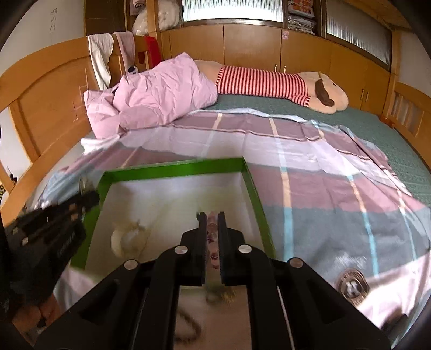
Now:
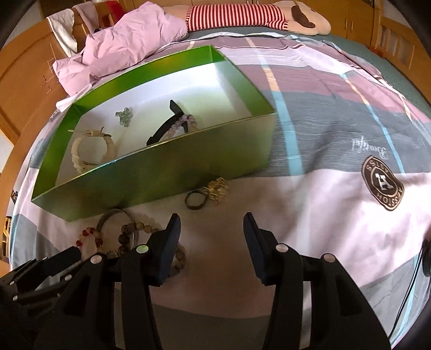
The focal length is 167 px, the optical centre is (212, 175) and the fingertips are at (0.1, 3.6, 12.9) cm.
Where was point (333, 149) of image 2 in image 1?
[318, 269]
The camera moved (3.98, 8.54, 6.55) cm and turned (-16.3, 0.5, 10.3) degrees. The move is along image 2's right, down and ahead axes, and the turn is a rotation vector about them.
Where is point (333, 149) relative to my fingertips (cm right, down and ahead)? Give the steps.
In image 1: (318, 269)
Lens distortion: too large to triangulate
Estimated depth ~ 15.2 cm
Right of the camera ~ 13.7 cm
Down from the camera ~ -3.0 cm
Offset = (right, down, depth) - fingertips = (13.7, -3.0, 15.2) - (0.1, 3.6, 12.9) = (13.6, -6.6, 2.3) cm
If I closed now, would that point be between the fingertips? no
